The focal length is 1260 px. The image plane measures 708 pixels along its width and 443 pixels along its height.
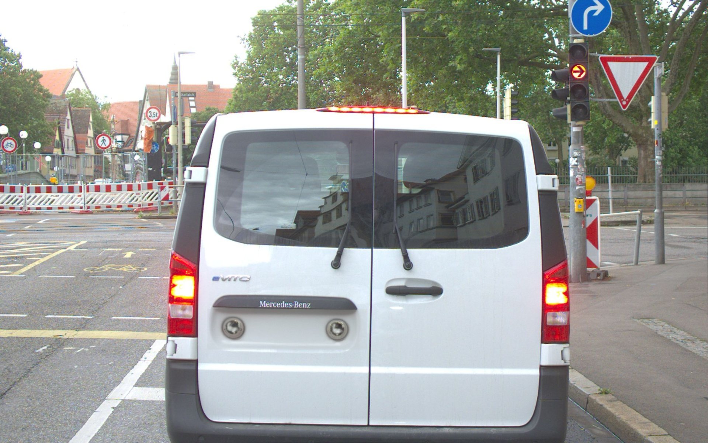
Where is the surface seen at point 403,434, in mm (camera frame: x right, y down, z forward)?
(223, 933, 5467)

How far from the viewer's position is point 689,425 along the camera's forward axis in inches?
304

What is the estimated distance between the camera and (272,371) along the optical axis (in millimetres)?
5455

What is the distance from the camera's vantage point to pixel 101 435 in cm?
774

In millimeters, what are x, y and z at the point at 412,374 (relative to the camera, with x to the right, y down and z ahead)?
(262, 677, 5473)

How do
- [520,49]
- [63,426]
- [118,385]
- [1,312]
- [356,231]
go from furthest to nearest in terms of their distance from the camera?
1. [520,49]
2. [1,312]
3. [118,385]
4. [63,426]
5. [356,231]

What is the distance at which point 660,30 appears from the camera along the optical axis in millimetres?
48988

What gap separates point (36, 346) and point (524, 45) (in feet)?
130

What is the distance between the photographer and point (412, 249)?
17.8ft

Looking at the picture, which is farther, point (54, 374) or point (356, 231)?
point (54, 374)

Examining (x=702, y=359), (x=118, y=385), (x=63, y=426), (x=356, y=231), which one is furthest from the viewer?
(x=702, y=359)

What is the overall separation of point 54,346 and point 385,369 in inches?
261

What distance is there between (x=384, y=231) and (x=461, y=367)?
667mm

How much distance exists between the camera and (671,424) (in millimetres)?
7690

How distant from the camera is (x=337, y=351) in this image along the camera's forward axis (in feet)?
17.8

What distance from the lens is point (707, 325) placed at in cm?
1284

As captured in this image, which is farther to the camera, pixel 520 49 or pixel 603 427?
pixel 520 49

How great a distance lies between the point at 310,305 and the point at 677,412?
360 cm

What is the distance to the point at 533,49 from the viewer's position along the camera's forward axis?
162 ft

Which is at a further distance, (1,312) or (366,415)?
(1,312)

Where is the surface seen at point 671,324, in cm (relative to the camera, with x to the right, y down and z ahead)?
(332, 111, 1313)

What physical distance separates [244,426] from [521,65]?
44.3 m

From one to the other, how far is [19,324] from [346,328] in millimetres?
8084
